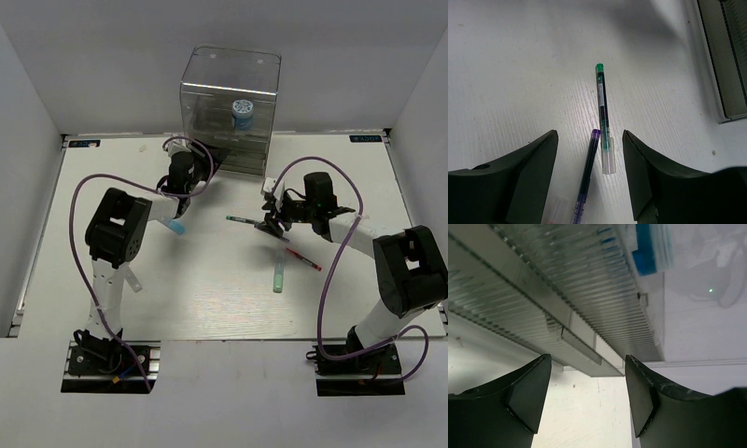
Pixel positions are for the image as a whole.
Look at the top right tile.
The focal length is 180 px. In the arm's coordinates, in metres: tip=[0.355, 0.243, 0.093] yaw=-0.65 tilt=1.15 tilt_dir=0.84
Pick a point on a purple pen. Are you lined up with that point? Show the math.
Purple pen: at (587, 177)
Going straight down, the gripper lands at: (580, 144)
Offset right in the image: about 0.007 m
Offset up in the image: about -0.040 m
Image right, in the arm's axes = (cos(yaw), sin(yaw)) = (cos(-0.65), sin(-0.65)) = (0.796, -0.605)
Image up, in the arm's axes = (-sin(yaw), cos(yaw)) = (0.605, 0.796)
Move = offset right * image right + offset up * image up = 0.007 * (0.796, -0.605) + (-0.040) * (0.605, 0.796) = (-0.019, -0.036) m
Goal = tip + move = (0.355, 0.243) + (-0.019, -0.036) = (0.336, 0.207) m
Length of the move = sqrt((-0.019)^2 + (-0.036)^2) = 0.041 m
Lined up (within 0.02 m)? 0.041 >= 0.02, so no
